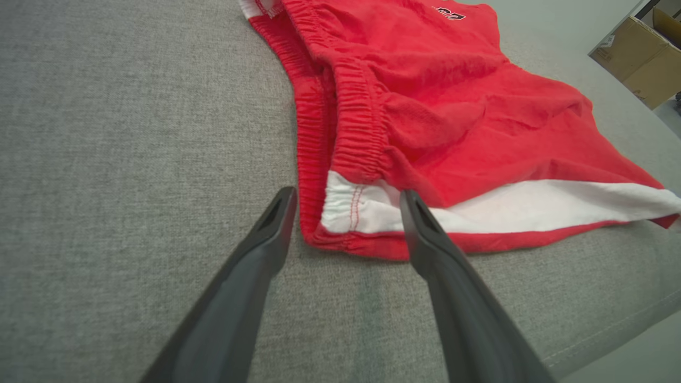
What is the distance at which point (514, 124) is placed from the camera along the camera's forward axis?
0.614 ft

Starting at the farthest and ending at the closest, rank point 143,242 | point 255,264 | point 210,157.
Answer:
1. point 210,157
2. point 143,242
3. point 255,264

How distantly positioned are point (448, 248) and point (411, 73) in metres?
0.12

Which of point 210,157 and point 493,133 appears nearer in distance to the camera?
point 210,157

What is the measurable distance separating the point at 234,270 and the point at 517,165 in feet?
0.56

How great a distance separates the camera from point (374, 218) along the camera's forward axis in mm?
112

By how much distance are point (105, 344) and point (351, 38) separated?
197mm

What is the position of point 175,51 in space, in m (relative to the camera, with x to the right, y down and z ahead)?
(-0.093, -0.075, 0.143)

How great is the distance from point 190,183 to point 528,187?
0.634ft

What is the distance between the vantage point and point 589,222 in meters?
0.17

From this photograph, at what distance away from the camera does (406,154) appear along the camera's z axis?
5.16 inches

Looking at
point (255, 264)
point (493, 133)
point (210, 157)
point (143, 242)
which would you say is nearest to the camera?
point (255, 264)

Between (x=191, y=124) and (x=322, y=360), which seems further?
(x=191, y=124)

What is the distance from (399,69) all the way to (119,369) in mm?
185

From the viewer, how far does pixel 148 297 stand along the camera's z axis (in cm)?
9.0

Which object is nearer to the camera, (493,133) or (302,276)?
(302,276)

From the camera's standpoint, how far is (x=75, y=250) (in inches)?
3.46

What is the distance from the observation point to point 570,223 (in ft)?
0.54

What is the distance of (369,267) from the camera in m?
0.12

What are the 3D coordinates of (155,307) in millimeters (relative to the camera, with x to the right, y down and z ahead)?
(-65, 44, 89)

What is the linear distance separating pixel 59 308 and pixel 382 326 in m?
0.12

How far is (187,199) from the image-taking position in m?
0.11

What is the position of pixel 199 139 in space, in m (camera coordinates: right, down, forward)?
(-0.066, -0.021, 0.121)
